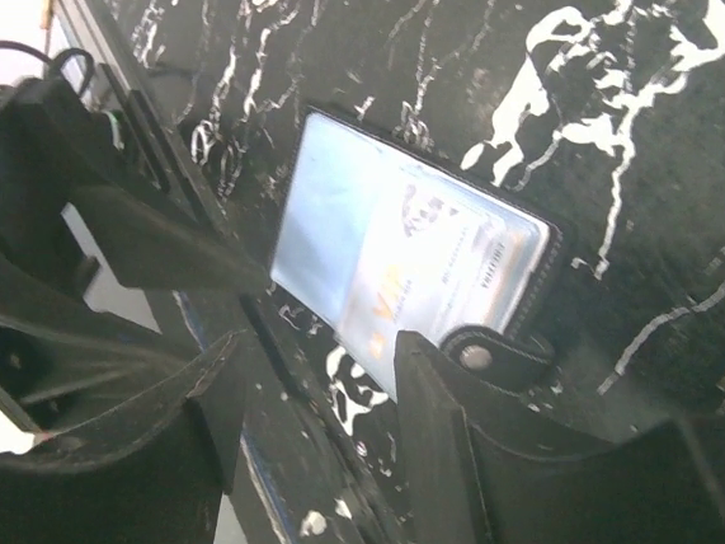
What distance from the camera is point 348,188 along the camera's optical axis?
261 mm

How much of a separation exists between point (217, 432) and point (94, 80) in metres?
0.57

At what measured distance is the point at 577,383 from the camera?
196mm

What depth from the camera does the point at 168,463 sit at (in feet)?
0.25

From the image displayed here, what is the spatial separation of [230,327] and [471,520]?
327 millimetres

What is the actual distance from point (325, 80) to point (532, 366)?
0.585 feet

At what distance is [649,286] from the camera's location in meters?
0.18

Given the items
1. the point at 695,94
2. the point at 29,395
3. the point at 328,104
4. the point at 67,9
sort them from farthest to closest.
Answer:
the point at 67,9 → the point at 328,104 → the point at 29,395 → the point at 695,94

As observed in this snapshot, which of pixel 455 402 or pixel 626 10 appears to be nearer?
pixel 455 402

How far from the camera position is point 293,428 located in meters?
0.34

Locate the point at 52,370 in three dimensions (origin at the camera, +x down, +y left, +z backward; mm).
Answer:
(37, 116, -199)

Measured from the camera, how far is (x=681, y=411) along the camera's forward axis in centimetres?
17.2

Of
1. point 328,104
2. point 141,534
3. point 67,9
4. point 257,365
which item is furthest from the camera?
point 67,9

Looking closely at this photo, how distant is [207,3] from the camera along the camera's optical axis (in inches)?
14.49

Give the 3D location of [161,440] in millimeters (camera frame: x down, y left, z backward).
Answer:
(23, 27, -73)

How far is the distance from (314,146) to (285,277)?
7.4 cm

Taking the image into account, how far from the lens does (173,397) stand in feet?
0.30

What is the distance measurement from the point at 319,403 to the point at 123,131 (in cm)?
33.6

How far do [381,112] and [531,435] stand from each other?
20.1 centimetres

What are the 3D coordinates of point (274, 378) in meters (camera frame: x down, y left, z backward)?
(0.068, 0.056, -0.349)

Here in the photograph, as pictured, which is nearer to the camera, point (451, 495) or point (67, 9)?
point (451, 495)

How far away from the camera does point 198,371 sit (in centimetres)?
10.9

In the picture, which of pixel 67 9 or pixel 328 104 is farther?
pixel 67 9
